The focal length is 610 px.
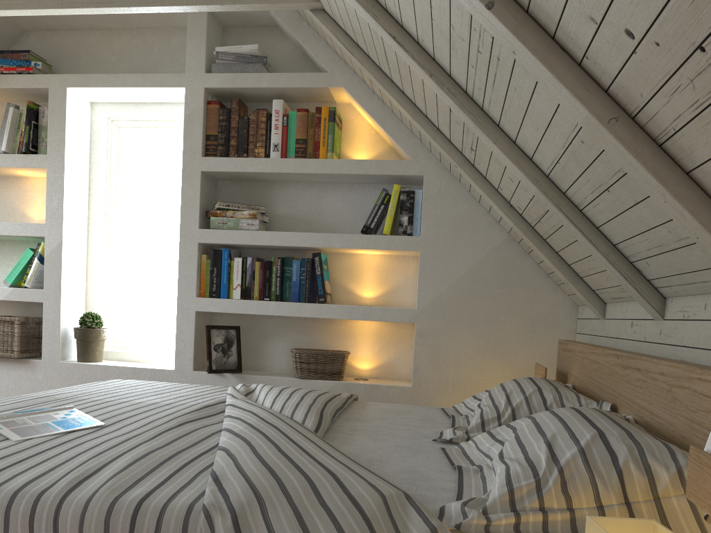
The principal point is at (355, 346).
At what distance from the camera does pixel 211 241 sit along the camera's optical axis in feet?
9.37

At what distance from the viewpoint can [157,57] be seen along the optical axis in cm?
307

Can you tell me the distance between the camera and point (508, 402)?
1692 mm

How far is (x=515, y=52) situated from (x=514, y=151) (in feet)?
1.83

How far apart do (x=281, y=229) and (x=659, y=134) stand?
224 centimetres

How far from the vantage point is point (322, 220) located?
2.97 metres

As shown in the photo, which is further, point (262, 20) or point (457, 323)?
point (262, 20)

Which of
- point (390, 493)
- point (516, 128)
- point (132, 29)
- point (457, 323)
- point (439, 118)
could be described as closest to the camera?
point (390, 493)

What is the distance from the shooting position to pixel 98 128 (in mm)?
3131

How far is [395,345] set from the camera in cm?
295

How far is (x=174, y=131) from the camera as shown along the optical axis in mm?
3180

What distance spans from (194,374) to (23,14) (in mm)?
1621

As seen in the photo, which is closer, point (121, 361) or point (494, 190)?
point (494, 190)

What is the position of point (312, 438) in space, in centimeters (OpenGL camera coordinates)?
(-9, -19, -128)

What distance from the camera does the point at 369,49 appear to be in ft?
7.03

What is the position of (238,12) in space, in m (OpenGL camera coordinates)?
(-0.54, 1.55, -2.83)

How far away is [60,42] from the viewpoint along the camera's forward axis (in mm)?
3142

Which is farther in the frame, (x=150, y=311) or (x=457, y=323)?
(x=150, y=311)

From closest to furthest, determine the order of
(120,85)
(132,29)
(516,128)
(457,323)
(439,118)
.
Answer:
(516,128)
(439,118)
(457,323)
(120,85)
(132,29)

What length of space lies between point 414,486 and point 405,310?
63.7 inches

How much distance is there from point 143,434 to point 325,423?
1.53ft

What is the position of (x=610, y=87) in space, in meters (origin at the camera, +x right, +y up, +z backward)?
(0.40, 0.41, -0.96)

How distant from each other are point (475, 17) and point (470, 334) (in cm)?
173
